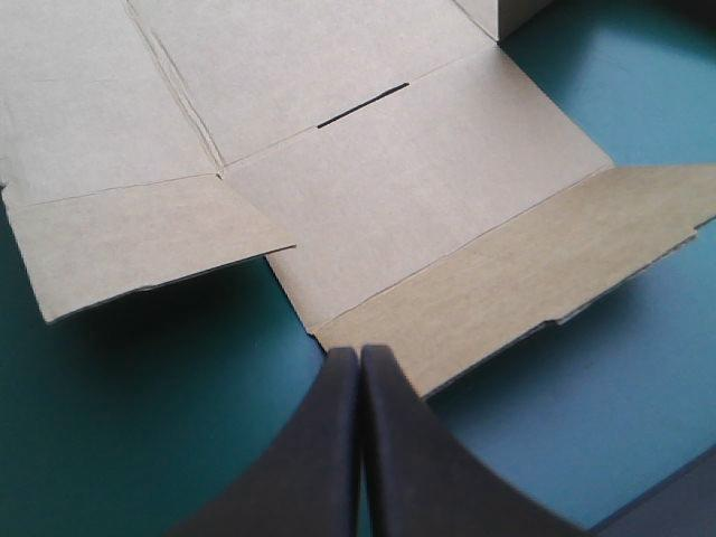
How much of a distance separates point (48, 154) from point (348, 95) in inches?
6.71

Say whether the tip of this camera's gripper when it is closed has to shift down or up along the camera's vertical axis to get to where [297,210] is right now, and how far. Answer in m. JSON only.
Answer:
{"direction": "up", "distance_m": 0.047}

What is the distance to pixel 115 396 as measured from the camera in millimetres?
245

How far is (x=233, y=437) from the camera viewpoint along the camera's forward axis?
0.767ft

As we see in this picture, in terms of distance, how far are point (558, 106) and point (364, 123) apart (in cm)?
10.7

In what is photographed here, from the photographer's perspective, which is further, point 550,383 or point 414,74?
point 414,74

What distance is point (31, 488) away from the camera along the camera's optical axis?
0.752 feet

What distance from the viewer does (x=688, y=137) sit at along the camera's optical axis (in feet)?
0.949

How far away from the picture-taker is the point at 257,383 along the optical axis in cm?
24.4

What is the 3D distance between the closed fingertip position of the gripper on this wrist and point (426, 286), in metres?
0.131

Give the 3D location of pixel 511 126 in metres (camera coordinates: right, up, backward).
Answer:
(0.086, 0.062, -0.300)

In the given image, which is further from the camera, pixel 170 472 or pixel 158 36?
pixel 158 36

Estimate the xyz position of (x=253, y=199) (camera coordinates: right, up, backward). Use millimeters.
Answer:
(-53, 22, -290)

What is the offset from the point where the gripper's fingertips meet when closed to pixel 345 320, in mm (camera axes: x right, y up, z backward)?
(-6, -5, -135)

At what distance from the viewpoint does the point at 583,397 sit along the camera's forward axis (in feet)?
0.763

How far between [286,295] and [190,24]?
0.659 feet

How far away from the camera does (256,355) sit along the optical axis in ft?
0.820

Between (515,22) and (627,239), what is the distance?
7.29 inches

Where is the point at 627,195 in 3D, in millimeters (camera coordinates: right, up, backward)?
(114, 19, -232)

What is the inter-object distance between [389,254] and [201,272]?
9.9 centimetres

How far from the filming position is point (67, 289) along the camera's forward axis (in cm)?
18.3

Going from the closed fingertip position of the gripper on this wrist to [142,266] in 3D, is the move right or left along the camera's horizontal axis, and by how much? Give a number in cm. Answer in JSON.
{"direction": "left", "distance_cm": 7.7}

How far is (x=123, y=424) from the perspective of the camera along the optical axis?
23.9 centimetres

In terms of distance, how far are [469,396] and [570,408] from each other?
1.61 inches

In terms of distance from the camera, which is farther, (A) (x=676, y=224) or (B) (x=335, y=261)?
(B) (x=335, y=261)
